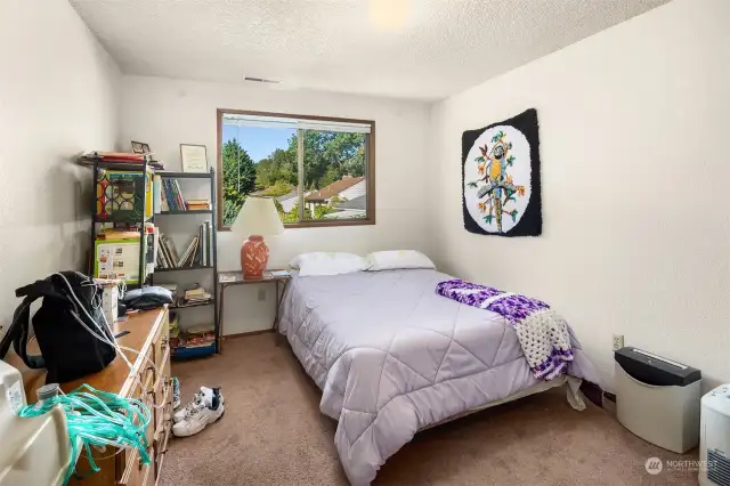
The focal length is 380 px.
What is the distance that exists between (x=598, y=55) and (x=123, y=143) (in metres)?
3.64

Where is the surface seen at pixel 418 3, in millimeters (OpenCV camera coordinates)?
(294, -1323, 2117)

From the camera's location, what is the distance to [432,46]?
2668 mm

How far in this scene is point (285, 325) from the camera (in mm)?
3342

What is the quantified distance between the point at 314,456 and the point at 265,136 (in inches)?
114

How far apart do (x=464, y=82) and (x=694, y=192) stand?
207 cm

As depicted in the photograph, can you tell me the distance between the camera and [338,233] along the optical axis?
13.1ft

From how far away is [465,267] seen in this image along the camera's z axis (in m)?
3.86

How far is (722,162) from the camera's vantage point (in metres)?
1.94

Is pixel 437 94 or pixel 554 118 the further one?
pixel 437 94

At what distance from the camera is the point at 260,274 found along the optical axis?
3400 millimetres

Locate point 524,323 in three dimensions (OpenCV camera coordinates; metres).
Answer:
(0.92, 0.47, 2.21)

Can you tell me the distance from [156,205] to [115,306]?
1415 mm

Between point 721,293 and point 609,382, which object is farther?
point 609,382

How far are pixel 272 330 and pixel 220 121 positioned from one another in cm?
202

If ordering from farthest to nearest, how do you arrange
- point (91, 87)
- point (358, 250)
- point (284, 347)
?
point (358, 250)
point (284, 347)
point (91, 87)

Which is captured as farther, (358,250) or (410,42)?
(358,250)

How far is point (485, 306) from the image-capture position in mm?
2395

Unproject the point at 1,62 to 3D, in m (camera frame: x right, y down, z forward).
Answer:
(-1.35, -0.67, 1.43)

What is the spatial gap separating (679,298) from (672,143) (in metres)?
0.87

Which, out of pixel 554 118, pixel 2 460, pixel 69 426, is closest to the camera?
pixel 2 460

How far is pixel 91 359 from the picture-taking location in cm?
122

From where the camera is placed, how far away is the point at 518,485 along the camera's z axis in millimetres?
1743
